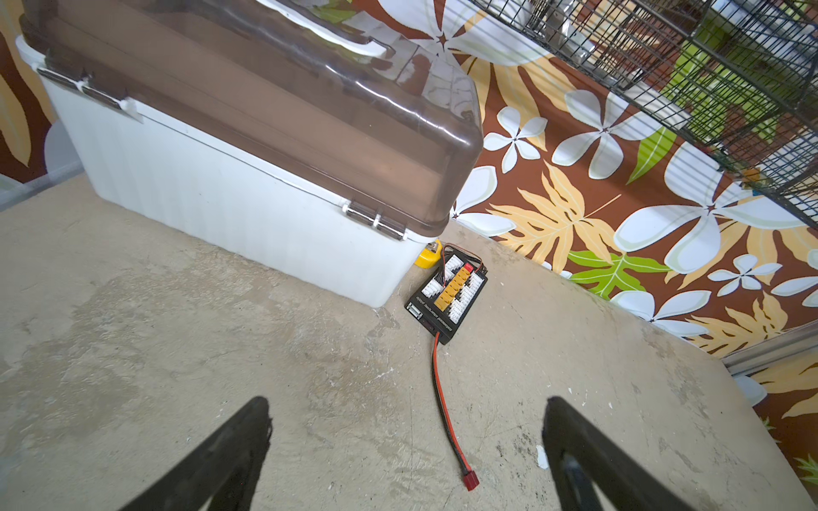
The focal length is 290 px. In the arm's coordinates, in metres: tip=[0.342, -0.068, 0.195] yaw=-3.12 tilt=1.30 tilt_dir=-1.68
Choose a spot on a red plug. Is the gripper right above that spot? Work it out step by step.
Red plug: at (470, 477)
Where the gripper would land: (300, 504)
Error right in the picture ≈ 0.145 m
Error up in the picture ≈ 0.022 m
Picture right, in the arm's axes = (cos(yaw), sin(yaw)) = (cos(-3.12), sin(-3.12)) = (-1.000, -0.022)
Picture up, in the arm's axes = (-sin(yaw), cos(yaw)) = (0.022, -1.000)
Move = error right × picture right + error up × picture up = 0.145 × (-1.000, -0.022) + 0.022 × (0.022, -1.000) = (-0.145, -0.025) m
Target = tip + move = (0.342, -0.068) + (-0.145, -0.025) = (0.197, -0.093) m
Distance to move = √((-0.145)² + (-0.025)²) = 0.147 m
Lined up (within 0.02 m)? 0.147 ≥ 0.02, so no
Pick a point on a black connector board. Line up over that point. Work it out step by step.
Black connector board: at (439, 320)
Where the gripper would land: (300, 504)
Error right in the picture ≈ 0.121 m
Error up in the picture ≈ 0.166 m
Picture right, in the arm's axes = (cos(yaw), sin(yaw)) = (cos(-3.12), sin(-3.12)) = (-1.000, -0.022)
Picture up, in the arm's axes = (-sin(yaw), cos(yaw)) = (0.022, -1.000)
Move = error right × picture right + error up × picture up = 0.121 × (-1.000, -0.022) + 0.166 × (0.022, -1.000) = (-0.117, -0.169) m
Target = tip + move = (0.342, -0.068) + (-0.117, -0.169) = (0.225, -0.237) m
Distance to move = √((-0.117)² + (-0.169)²) = 0.206 m
Lined up before the move (within 0.02 m)? 0.206 ≥ 0.02, so no
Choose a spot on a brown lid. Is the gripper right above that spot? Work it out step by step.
Brown lid: at (336, 100)
Where the gripper would land: (300, 504)
Error right in the picture ≈ -0.055 m, after correcting for the viewing angle (in raw pixels, the point is right of the landing spot)
Error up in the picture ≈ 0.171 m
Picture right, in the arm's axes = (cos(yaw), sin(yaw)) = (cos(-3.12), sin(-3.12)) = (-1.000, -0.022)
Picture up, in the arm's axes = (-sin(yaw), cos(yaw)) = (0.022, -1.000)
Move = error right × picture right + error up × picture up = -0.055 × (-1.000, -0.022) + 0.171 × (0.022, -1.000) = (0.059, -0.170) m
Target = tip + move = (0.342, -0.068) + (0.059, -0.170) = (0.401, -0.238) m
Distance to move = √(0.059² + (-0.170)²) = 0.180 m
Lined up (within 0.02 m)? 0.180 ≥ 0.02, so no
